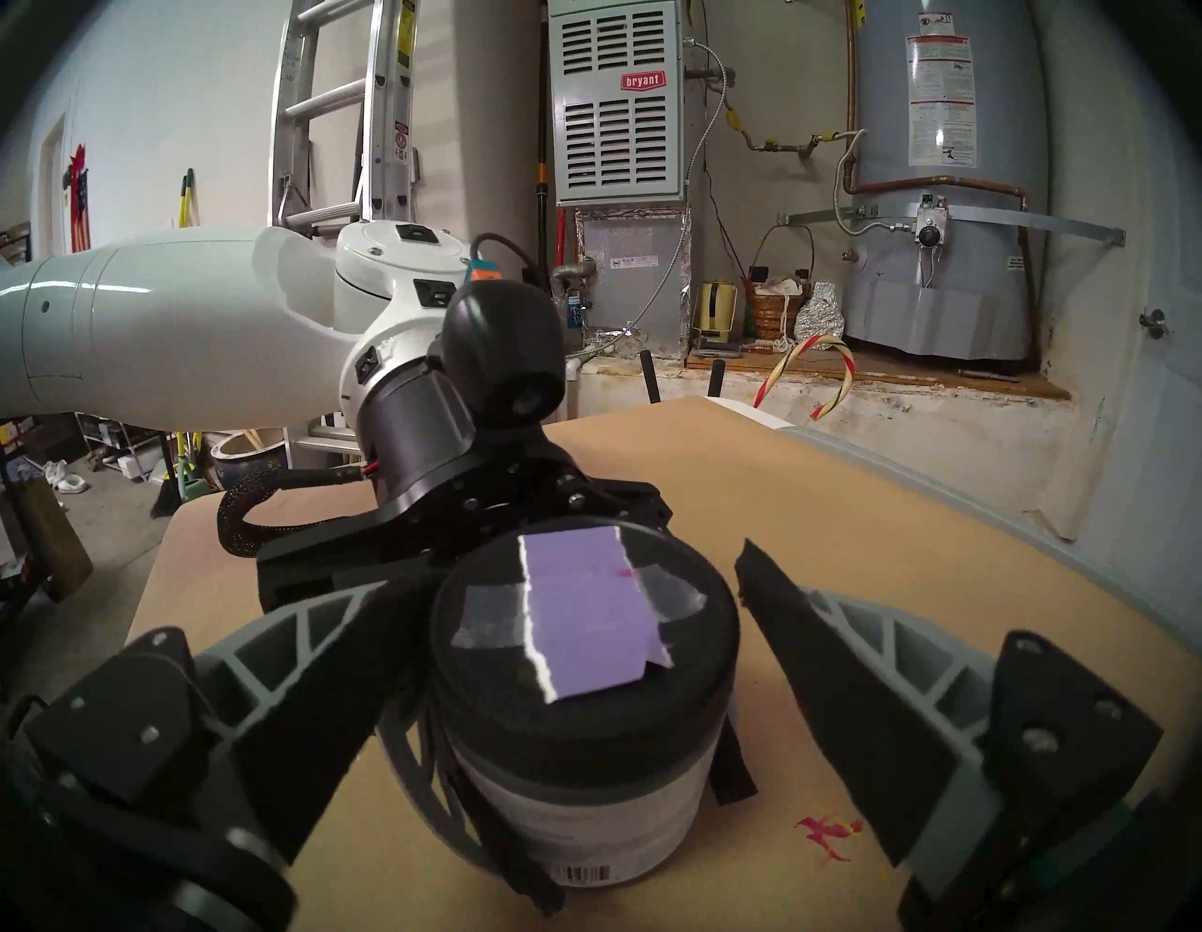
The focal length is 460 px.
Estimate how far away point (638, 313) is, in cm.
145.2
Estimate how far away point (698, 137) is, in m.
1.169
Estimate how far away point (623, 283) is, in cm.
142.9
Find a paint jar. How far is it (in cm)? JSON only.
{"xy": [594, 774], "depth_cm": 7.7}
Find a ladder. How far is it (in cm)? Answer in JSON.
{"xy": [386, 89], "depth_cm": 94.4}
